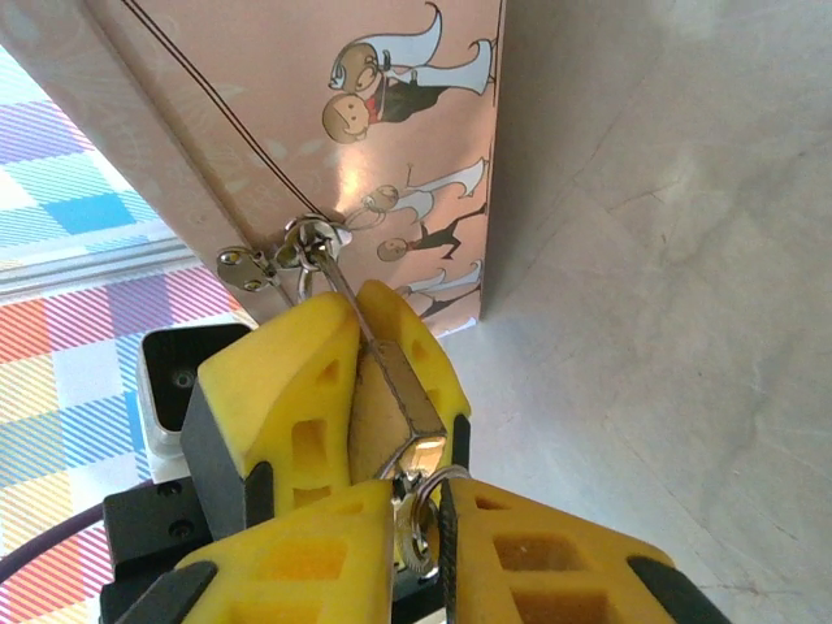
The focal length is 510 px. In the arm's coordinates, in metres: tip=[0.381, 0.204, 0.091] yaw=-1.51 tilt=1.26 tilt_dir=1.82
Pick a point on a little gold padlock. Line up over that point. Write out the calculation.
Little gold padlock: at (390, 414)
Going straight down, the gripper lands at: (753, 402)
Error right in the image ~ -0.015 m
Error up in the image ~ 0.009 m (as if seen from straight overhead; perspective puts the point's pixel below the landing spot)
Image right, in the arm's axes = (cos(yaw), sin(yaw)) = (cos(-1.51), sin(-1.51)) = (0.061, -0.998)
Image up, in the arm's axes = (-sin(yaw), cos(yaw)) = (0.998, 0.061)
Move = error right * image right + error up * image up = -0.015 * (0.061, -0.998) + 0.009 * (0.998, 0.061) = (0.008, 0.016) m
New position = tip + move = (0.381, 0.204) + (0.008, 0.016) = (0.389, 0.220) m
Distance to move = sqrt(0.008**2 + 0.016**2) = 0.018 m
Lined up before moving (within 0.02 m)? 0.018 < 0.02, so yes
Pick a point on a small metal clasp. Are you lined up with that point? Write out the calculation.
Small metal clasp: at (261, 263)
Going straight down, the gripper lands at: (753, 402)
Error right in the image ~ -0.068 m
Error up in the image ~ 0.017 m
Image right, in the arm's axes = (cos(yaw), sin(yaw)) = (cos(-1.51), sin(-1.51)) = (0.061, -0.998)
Image up, in the arm's axes = (-sin(yaw), cos(yaw)) = (0.998, 0.061)
Move = error right * image right + error up * image up = -0.068 * (0.061, -0.998) + 0.017 * (0.998, 0.061) = (0.013, 0.069) m
New position = tip + move = (0.381, 0.204) + (0.013, 0.069) = (0.394, 0.273) m
Distance to move = sqrt(0.013**2 + 0.069**2) = 0.070 m
Lined up (within 0.02 m)? 0.070 >= 0.02, so no
